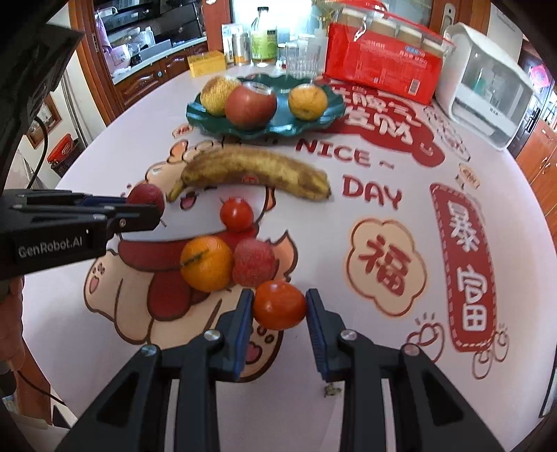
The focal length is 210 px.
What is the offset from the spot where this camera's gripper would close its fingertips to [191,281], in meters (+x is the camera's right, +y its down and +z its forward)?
(-0.060, -0.008, 0.003)

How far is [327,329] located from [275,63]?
25.85 inches

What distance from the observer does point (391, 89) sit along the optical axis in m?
0.360

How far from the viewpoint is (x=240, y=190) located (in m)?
0.205

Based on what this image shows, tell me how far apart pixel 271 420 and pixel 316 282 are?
111mm

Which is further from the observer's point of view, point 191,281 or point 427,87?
point 427,87

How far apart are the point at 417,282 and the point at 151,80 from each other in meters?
1.712

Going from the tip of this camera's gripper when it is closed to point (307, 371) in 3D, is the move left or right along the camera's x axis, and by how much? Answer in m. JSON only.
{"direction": "right", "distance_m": 0.019}

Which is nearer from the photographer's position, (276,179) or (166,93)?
(276,179)

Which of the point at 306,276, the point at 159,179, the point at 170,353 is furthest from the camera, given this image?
the point at 159,179

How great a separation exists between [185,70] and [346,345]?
1.998m

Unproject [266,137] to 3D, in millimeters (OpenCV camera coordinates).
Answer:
(-17, -131, 251)

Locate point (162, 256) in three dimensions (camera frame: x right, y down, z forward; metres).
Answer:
(-0.104, 0.016, 0.169)

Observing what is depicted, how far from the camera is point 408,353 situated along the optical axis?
6.1 cm

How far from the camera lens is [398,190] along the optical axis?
210 millimetres

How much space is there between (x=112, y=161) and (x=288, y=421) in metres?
0.400

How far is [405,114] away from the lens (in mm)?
319

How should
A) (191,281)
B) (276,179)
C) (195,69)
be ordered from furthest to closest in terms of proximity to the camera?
(195,69), (276,179), (191,281)

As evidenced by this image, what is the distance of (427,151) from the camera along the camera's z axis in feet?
0.843

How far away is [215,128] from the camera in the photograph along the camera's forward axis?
0.231 metres

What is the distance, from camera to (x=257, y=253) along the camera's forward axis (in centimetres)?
13.8

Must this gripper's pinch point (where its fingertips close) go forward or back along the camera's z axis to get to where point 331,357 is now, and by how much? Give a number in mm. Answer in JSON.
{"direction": "back", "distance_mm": 60}

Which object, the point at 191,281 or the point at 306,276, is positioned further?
the point at 306,276

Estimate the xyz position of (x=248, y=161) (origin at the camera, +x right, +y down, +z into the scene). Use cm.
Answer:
(-2.8, -7.1, 18.2)

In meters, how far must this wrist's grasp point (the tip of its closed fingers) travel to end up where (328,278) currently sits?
0.049

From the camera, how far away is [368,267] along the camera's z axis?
0.166 meters

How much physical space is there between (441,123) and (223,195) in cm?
49.9
